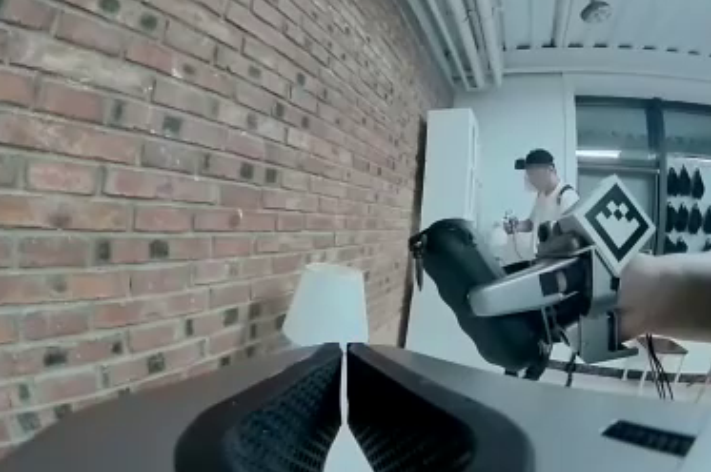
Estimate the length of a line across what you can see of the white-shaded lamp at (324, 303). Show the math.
Real size ≈ 17.8 cm
Edges: (291, 305), (365, 301)
Apparent size = √((365 - 291)² + (305 - 301)²) = 74 px
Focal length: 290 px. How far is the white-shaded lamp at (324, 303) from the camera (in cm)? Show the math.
Distance from the camera = focal length · real size / apparent size = 290 · 17.8 / 74 = 69.8 cm
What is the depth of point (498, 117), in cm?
250.3
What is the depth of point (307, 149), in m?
0.860
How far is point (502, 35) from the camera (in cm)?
225.2
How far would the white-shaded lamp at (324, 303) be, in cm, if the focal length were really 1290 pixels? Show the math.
Distance from the camera = focal length · real size / apparent size = 1290 · 17.8 / 74 = 310.3 cm
